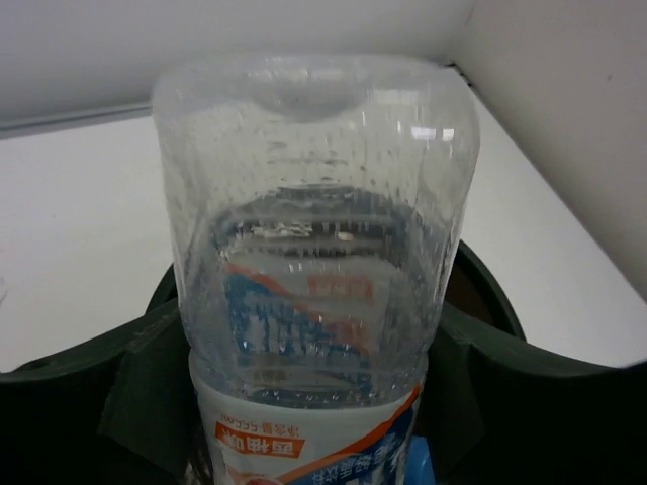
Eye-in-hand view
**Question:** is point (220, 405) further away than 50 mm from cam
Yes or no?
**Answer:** Yes.

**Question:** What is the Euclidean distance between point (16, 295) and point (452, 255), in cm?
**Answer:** 42.3 cm.

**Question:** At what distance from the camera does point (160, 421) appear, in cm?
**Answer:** 9.7 cm.

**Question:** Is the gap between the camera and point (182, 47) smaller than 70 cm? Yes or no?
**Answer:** Yes.

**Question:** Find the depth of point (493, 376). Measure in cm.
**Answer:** 6.8 cm.

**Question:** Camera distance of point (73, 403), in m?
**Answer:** 0.064 m.

